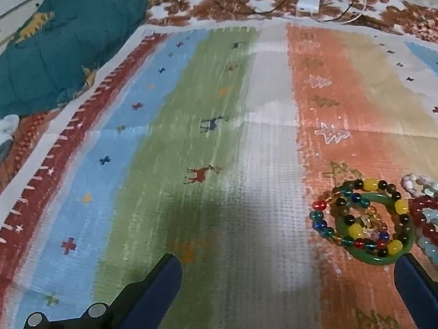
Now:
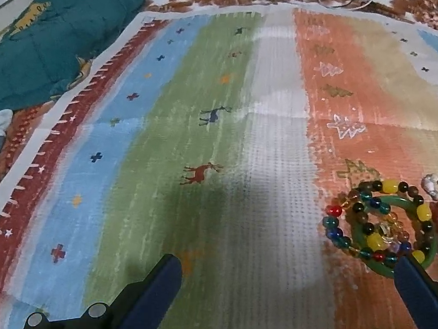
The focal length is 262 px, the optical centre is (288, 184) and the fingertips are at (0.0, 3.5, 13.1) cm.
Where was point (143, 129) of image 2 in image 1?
[148, 136]
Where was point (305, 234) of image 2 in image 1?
[294, 226]
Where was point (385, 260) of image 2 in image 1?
[365, 247]
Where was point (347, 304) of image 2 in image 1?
[332, 286]
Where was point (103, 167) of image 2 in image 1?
[111, 169]
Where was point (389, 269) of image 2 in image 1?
[370, 255]
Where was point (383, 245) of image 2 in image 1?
[363, 234]
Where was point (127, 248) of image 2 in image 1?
[135, 239]
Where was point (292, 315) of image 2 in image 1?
[282, 295]
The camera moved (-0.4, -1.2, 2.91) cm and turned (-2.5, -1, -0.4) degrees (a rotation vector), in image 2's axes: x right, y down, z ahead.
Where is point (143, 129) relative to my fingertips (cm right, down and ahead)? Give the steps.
In image 1: (148, 136)
Lens distortion: too large to triangulate
Depth ≈ 25.8 cm
Right of the camera ≈ -16.3 cm
Down from the camera ≈ -6.2 cm
Offset = (right, down, depth) - fingertips = (-16.3, -6.2, 25.8) - (0.0, 3.5, 13.1) = (-16.3, -9.7, 12.7) cm
Is that point where the fingertips would close? no
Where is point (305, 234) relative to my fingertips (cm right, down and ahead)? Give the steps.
In image 1: (294, 226)
Lens distortion: small
Without the rotation = (294, 226) rotated by (2.5, 1, 0.4) degrees = (298, 214)
Parallax in y = 214 - 234 = -20 px
Pixels from centre = 214 - 184 = 30 px
Depth = (focal length · move down - pixels from centre · move ahead) / parallax = (262 · (-1.2) - 30 · 2.91) / (-20) = (-314.4 - 87.3) / (-20) = -401.7 / (-20) = 20.1 cm
Right of the camera = (x - centre x) · depth / focal length = (305 - 288) · 20.1 / 262 = 1.3 cm
Down from the camera = (y - centre y) · depth / focal length = (234 - 184) · 20.1 / 262 = 3.8 cm
Offset = (right, down, depth) - fingertips = (1.3, 3.8, 20.1) - (0.0, 3.5, 13.1) = (1.3, 0.3, 7.0) cm
Is that point where the fingertips would close? no
